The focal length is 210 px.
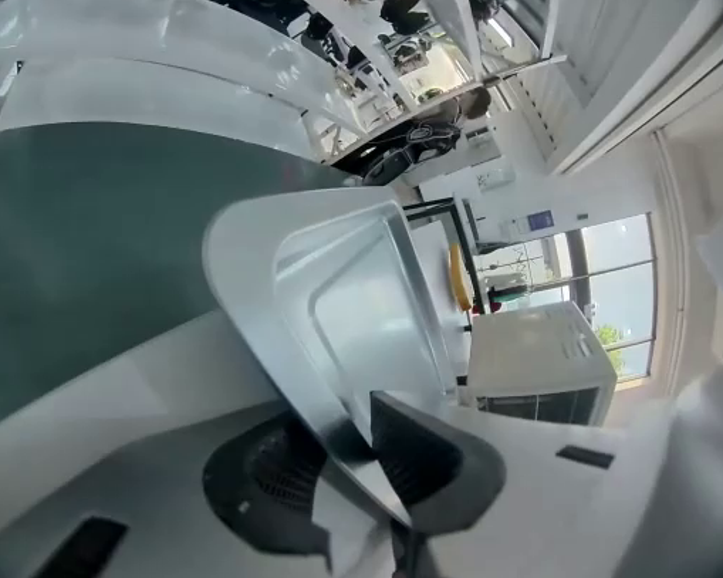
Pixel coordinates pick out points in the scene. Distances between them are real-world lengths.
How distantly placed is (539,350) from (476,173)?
13.623 feet

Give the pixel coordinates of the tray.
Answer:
(351, 301)

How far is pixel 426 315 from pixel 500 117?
478.4cm

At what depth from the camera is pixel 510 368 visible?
333 millimetres

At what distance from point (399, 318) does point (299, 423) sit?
5.27 inches

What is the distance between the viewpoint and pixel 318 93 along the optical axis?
3.092 ft

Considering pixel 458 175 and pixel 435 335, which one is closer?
pixel 435 335

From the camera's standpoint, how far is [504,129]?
2954mm

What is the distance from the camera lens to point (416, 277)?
24.0cm

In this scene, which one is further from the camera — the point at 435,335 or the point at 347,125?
the point at 347,125

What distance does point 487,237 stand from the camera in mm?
3697

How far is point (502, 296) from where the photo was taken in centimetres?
356.8

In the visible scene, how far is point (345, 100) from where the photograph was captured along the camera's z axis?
3.771 feet

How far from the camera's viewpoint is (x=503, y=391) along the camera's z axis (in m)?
0.303

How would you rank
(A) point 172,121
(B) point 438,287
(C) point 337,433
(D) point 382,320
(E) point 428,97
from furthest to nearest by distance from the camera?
(E) point 428,97
(A) point 172,121
(B) point 438,287
(D) point 382,320
(C) point 337,433

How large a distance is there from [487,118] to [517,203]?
5.414 feet

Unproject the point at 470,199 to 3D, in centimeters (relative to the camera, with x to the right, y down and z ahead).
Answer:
(202.1, -163.2, 357.8)

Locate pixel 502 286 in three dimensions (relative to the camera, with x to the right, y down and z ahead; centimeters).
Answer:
(259.6, -4.8, 361.9)
